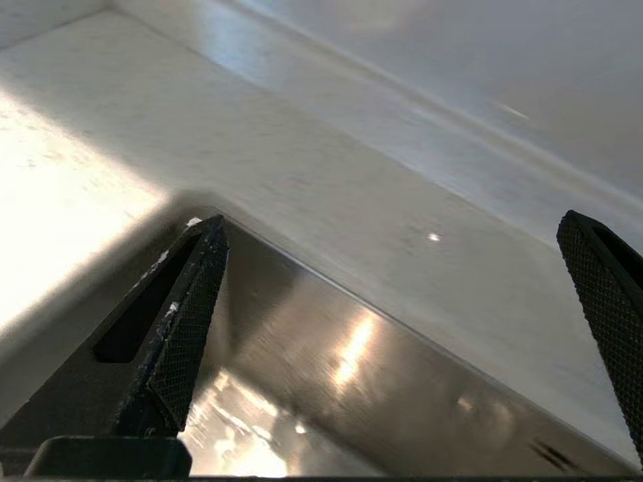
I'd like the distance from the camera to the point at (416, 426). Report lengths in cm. approx. 27.2 centimeters
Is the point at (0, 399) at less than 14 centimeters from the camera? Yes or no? no
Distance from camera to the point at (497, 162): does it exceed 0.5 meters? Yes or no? no
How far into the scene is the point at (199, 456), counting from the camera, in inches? approx. 14.1 inches
